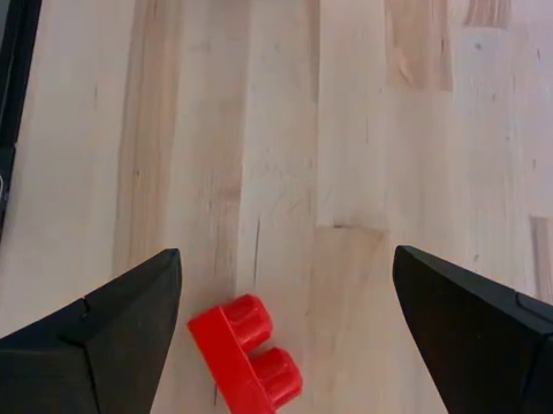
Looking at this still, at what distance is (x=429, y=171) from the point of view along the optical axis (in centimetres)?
23.6

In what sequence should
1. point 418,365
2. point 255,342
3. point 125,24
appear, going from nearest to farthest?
1. point 255,342
2. point 418,365
3. point 125,24

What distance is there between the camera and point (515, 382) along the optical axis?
69 millimetres

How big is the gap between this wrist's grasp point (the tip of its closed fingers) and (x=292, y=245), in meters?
0.114

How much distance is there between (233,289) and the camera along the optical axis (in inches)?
8.53

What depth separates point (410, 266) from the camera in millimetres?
104

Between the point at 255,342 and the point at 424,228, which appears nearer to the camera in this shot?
the point at 255,342

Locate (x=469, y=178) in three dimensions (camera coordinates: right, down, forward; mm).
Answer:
(119, -18, 237)

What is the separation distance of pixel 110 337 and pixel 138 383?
0.061 ft

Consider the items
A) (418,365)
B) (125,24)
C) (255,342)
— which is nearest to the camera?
(255,342)

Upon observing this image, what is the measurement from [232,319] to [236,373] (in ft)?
0.083

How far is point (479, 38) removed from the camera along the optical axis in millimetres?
255

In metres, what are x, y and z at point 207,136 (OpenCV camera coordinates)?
(-0.043, -0.044, 0.232)

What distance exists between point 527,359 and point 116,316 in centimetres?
7.2

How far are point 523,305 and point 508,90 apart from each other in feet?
0.740

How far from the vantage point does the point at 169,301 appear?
0.092 m

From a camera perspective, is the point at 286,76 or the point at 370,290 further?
the point at 286,76

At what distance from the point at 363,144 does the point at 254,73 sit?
0.274 ft

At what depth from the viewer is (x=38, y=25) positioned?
23.8cm

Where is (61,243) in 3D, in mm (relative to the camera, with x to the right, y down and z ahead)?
(-127, 21, 215)

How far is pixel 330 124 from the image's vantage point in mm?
238

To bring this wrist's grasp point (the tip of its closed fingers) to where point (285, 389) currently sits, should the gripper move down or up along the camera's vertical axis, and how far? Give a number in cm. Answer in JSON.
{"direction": "down", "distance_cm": 7.3}

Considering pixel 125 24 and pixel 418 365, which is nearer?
pixel 418 365

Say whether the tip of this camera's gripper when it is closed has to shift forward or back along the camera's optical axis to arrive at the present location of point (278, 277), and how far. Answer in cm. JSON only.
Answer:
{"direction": "forward", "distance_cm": 11.0}

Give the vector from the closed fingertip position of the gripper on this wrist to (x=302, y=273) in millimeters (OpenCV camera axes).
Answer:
(9, 21, 111)

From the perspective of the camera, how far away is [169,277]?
0.091 m

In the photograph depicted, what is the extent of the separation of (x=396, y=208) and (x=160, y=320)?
0.177 metres
